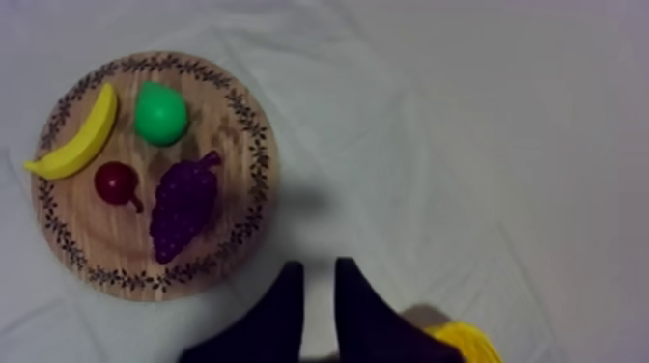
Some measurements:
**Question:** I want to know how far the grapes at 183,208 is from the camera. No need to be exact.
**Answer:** 35 cm

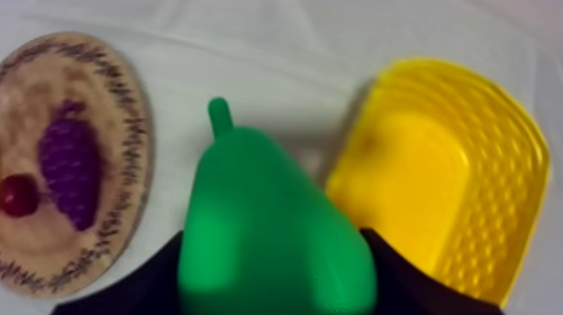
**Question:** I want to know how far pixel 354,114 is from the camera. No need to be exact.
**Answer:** 35 cm

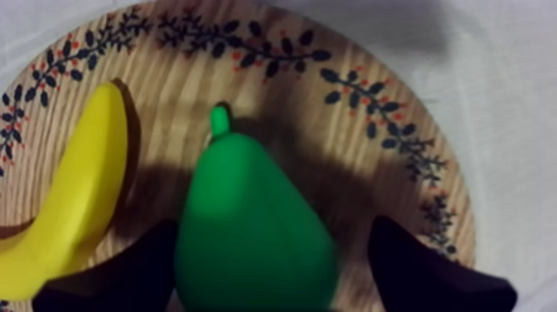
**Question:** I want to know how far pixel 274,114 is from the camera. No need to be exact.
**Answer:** 14 cm

